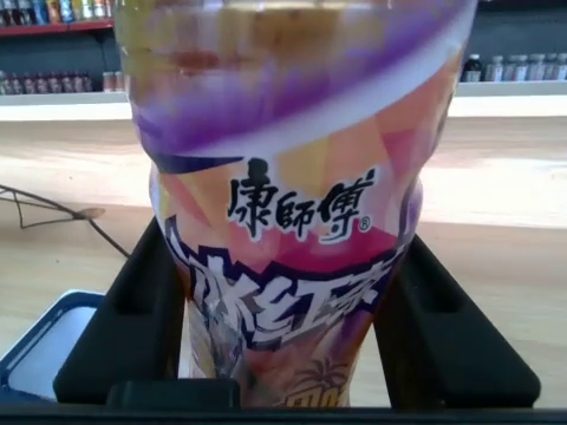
Query: what is distance of the spot at <378, 191> to the camera
I need it in centimeters.
Result: 7.1 cm
Query: Tell which is farther away: the spot at <344, 156> or the spot at <63, 201>.
Result: The spot at <63, 201>
Query: How far away does the spot at <187, 391> sit from the point where this was shot, in centimeters?
Result: 6.1 cm
Query: Range to the spot at <343, 307>, in centimeters?
Result: 8.6 cm
Query: What's the camera's distance to the spot at <353, 164>, in centimeters?
Result: 6.6 cm
Query: how far away is the spot at <317, 165> from the camera in this shot
I need it in centimeters.
Result: 6.5 cm
